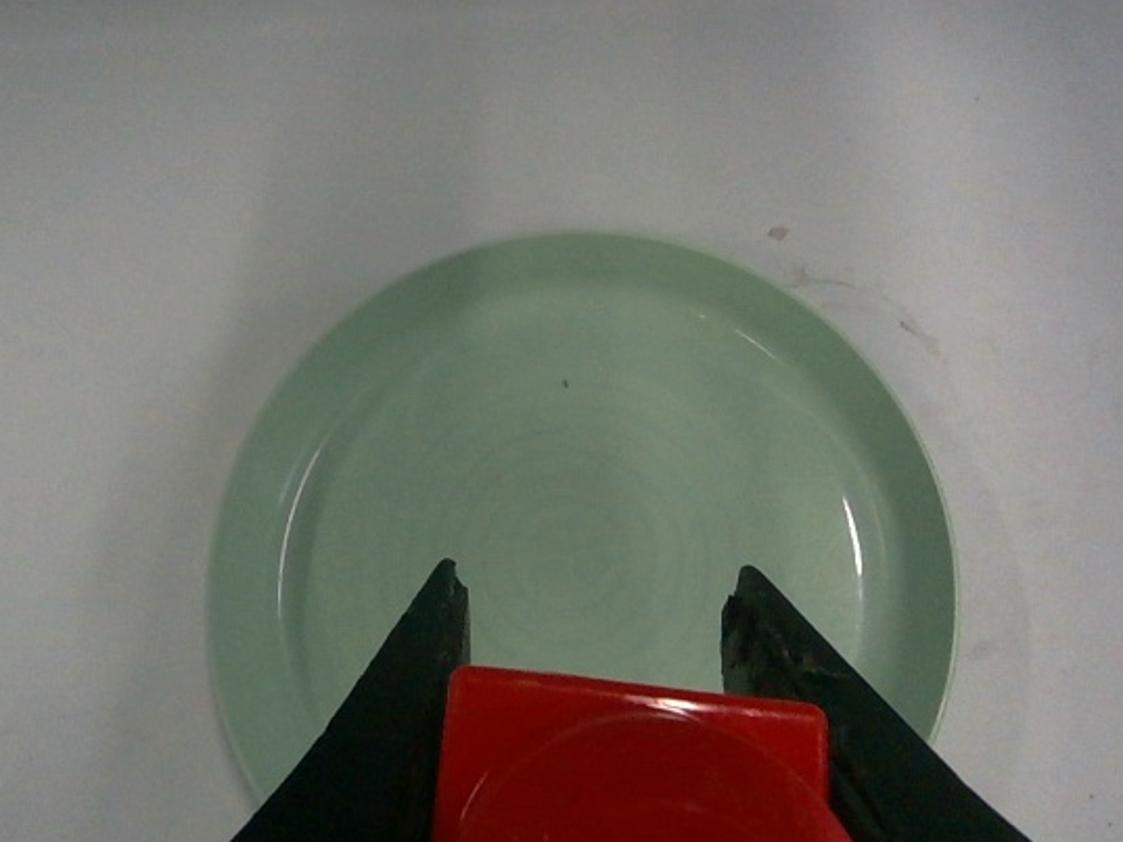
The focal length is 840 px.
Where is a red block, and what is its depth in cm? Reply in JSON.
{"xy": [630, 782], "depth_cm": 6.3}
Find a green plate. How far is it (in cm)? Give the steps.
Position in the image: (588, 425)
Edges: (216, 530), (928, 469)
Size in the image = sqrt((928 - 216)^2 + (530 - 469)^2) = 715 px
Physical size ≈ 19.6 cm
Distance from the camera = focal length * physical size / size in the image = 840 * 19.6 / 715 = 23.0 cm
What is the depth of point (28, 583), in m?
0.24
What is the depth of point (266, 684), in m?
0.22
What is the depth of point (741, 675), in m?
0.08
